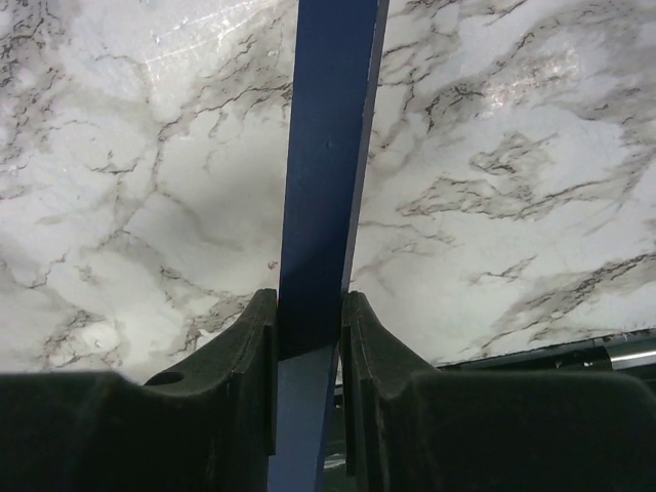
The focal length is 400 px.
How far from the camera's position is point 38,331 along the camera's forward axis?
30.6 cm

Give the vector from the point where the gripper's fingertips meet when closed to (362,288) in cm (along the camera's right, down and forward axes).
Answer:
(2.4, 0.4, 8.4)

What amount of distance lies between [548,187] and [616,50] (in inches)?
2.28

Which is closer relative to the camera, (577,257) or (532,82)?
(532,82)

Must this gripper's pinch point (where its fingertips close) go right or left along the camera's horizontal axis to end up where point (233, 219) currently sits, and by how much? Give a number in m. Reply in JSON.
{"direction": "left", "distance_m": 0.048}

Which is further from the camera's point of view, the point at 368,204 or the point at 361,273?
the point at 361,273

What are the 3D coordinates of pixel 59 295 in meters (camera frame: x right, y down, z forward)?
(-0.190, 0.033, 0.279)

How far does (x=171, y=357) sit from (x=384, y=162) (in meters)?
0.216

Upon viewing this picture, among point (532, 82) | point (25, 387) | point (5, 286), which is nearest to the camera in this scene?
point (25, 387)

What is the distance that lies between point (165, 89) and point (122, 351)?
8.15 inches

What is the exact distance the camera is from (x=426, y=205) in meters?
0.199

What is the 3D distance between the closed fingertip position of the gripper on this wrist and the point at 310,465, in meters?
0.063

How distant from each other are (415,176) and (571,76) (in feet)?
0.241

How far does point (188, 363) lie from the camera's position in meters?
0.083

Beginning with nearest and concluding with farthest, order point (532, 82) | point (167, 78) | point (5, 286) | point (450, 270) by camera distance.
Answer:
point (532, 82) < point (167, 78) < point (450, 270) < point (5, 286)

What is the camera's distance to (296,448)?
0.491 feet

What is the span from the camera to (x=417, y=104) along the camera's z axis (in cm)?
17.3

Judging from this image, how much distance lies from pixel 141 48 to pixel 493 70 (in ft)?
0.501

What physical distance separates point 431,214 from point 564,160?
6.3 cm

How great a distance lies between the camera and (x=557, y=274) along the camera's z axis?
0.684ft

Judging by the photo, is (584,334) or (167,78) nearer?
(167,78)

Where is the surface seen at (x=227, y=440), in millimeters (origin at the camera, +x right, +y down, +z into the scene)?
(-17, 31, 65)

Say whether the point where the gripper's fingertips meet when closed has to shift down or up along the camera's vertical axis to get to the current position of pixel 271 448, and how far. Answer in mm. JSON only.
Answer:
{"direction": "down", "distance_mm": 35}

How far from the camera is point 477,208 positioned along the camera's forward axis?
0.642 feet

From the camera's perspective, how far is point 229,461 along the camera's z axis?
0.066 metres

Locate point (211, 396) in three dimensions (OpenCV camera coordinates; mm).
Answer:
(-17, 21, 58)

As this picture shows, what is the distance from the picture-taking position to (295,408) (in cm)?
14.4
